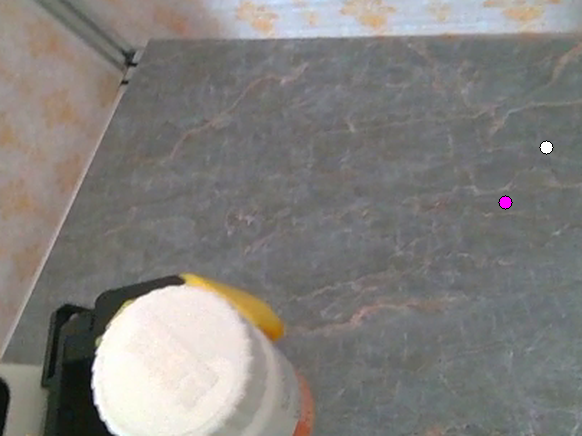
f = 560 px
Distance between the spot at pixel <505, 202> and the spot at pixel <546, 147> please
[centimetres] approximately 5.5 cm
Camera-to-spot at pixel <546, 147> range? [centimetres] approximately 45.6 cm
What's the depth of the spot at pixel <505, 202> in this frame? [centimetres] approximately 45.5 cm
